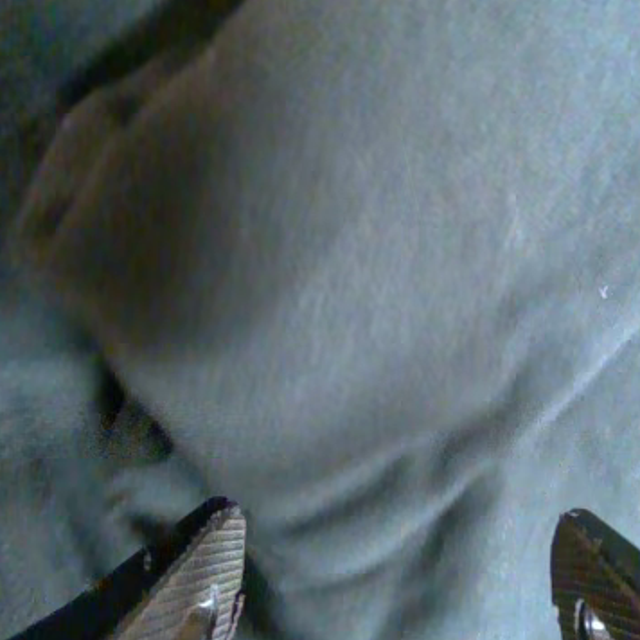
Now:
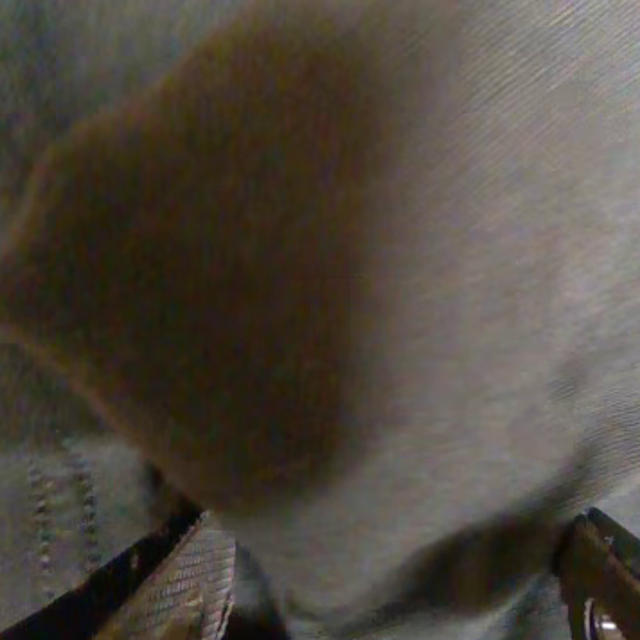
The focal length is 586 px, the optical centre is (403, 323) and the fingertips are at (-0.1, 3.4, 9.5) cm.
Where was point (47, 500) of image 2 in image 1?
out of view
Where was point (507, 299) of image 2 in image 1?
[464, 240]
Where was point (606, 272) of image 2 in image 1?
[543, 219]
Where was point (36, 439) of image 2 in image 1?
out of view
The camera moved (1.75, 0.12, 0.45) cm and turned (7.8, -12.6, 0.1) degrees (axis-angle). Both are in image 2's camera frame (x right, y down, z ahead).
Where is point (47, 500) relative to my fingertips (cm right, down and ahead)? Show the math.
Same point in image 1: out of view, so can't triangulate
Estimated depth ≈ 10.4 cm
Right of the camera = (x - centre x) × depth / focal length = (47 - 403) × 10.4 / 586 = -6.3 cm
Down from the camera = (y - centre y) × depth / focal length = (500 - 323) × 10.4 / 586 = 3.1 cm
From the fingertips = (right, down, depth) - fingertips = (-6.3, 3.1, 10.4) - (-0.1, 3.4, 9.5) = (-6.2, -0.3, 0.9) cm
Between the fingers? no
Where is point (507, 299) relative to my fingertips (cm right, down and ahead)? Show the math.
Same point in image 1: (464, 240)
Lens distortion: small
Without the rotation = (464, 240) rotated by (-7.8, 12.6, -0.1) degrees = (598, 318)
Parallax in x = 598 - 507 = 91 px
Pixels from centre = 598 - 403 = 195 px
Depth = (focal length × move right - pixels from centre × move ahead) / parallax = (586 × 1.75 - 195 × 0.45) / 91 = (1025.5 - 87.75) / 91 = 937.75 / 91 = 10.3 cm
Right of the camera = (x - centre x) × depth / focal length = (507 - 403) × 10.3 / 586 = 1.8 cm
Down from the camera = (y - centre y) × depth / focal length = (299 - 323) × 10.3 / 586 = -0.4 cm
From the fingertips = (right, down, depth) - fingertips = (1.8, -0.4, 10.3) - (-0.1, 3.4, 9.5) = (1.9, -3.8, 0.8) cm
Between the fingers? no
